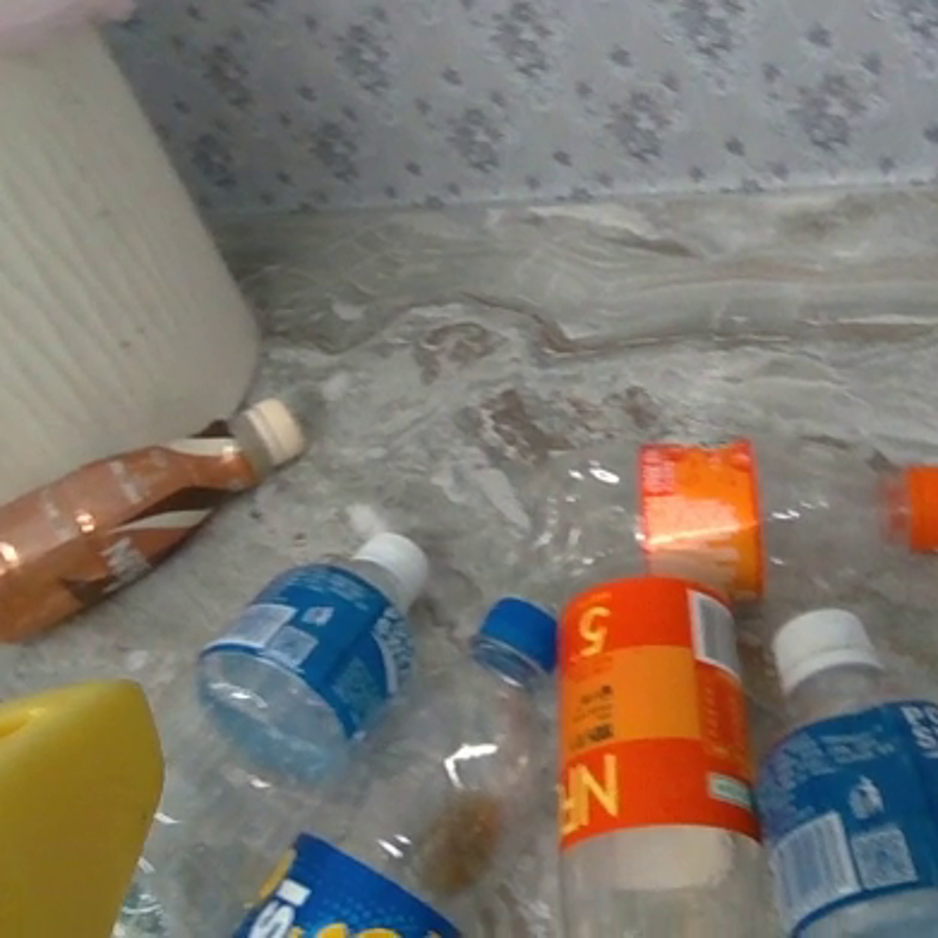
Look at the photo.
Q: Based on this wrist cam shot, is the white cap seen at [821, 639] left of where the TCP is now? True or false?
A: false
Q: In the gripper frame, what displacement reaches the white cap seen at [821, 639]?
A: 2.5 inches right, 4.9 inches down, 6.0 inches forward
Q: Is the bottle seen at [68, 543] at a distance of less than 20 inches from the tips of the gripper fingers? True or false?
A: true
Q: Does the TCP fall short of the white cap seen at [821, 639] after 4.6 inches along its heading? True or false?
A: true
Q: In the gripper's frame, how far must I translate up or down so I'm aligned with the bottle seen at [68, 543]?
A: 6.8 inches down
